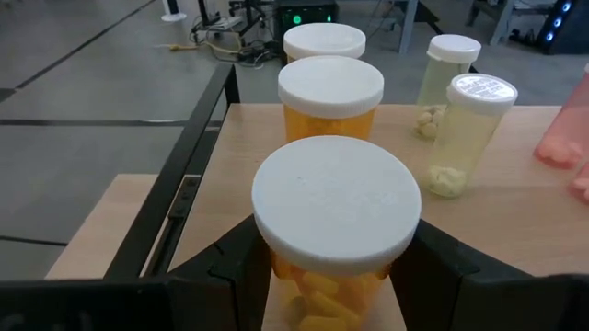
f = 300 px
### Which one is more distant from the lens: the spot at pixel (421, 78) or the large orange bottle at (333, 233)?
The spot at pixel (421, 78).

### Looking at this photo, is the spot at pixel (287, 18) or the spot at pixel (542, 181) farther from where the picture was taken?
The spot at pixel (287, 18).

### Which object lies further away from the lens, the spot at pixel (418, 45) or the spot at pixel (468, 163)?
The spot at pixel (418, 45).

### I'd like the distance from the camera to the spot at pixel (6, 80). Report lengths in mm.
2195 mm.

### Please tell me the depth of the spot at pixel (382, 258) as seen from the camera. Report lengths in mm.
68 mm.

